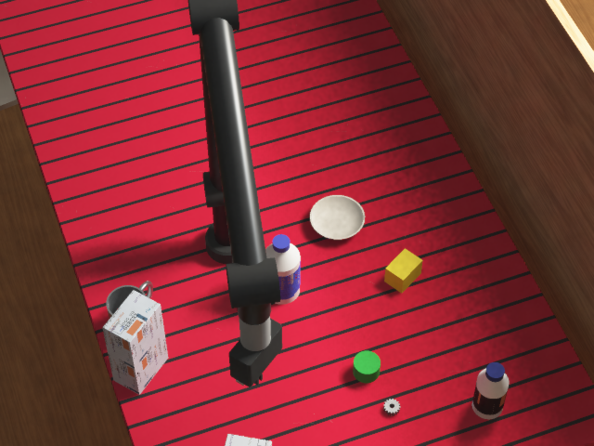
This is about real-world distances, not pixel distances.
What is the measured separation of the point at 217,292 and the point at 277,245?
0.602ft

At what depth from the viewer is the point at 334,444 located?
7.641 feet

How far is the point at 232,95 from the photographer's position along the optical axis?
1.997 m

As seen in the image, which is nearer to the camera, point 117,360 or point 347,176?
point 117,360

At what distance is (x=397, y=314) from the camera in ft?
8.137

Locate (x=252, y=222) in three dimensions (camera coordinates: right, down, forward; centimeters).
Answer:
(-6.2, -0.1, 195.5)

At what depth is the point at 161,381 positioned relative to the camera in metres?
2.400

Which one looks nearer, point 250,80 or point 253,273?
point 253,273

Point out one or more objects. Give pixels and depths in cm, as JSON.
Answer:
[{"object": "cylinder", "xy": [367, 366], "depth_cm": 238.2}, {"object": "block", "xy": [403, 270], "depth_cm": 248.5}]

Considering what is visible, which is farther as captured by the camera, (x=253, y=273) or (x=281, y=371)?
(x=281, y=371)

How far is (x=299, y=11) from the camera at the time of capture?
115.09 inches

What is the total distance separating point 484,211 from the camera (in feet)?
8.579

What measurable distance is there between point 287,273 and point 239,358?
38.9cm

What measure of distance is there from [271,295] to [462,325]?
0.630 meters

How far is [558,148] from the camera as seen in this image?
7.848 feet

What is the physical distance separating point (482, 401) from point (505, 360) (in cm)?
13.3

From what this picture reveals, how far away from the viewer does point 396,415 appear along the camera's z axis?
2.361m

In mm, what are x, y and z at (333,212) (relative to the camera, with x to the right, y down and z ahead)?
(68, -20, 2609)
